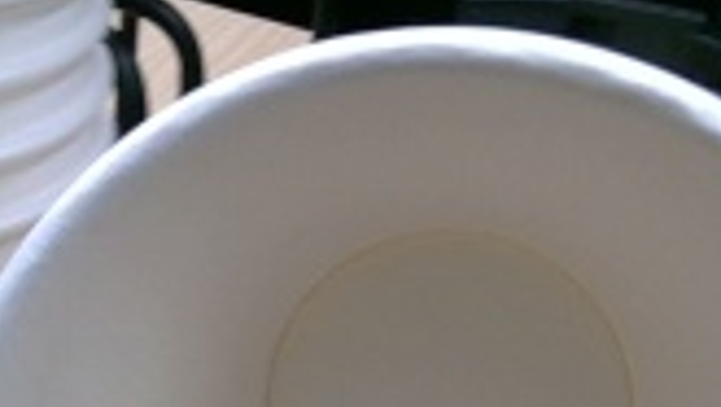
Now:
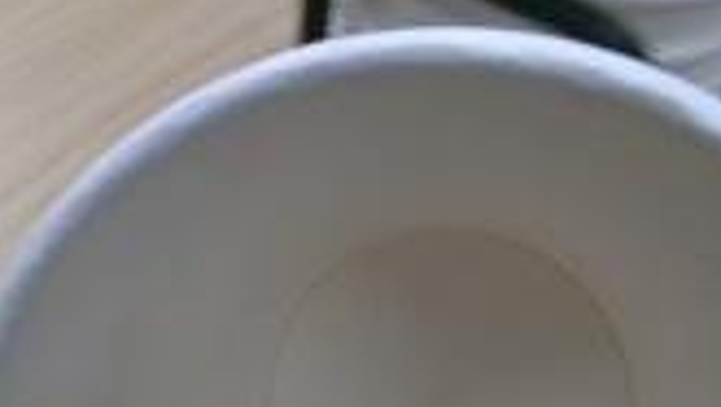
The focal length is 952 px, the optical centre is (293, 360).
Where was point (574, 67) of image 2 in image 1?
moved
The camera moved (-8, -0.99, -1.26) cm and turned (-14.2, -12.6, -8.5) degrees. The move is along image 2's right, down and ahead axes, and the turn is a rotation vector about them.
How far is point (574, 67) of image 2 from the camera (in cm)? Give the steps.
Match in image 1: it moved, so can't triangulate
Depth ~ 6.3 cm
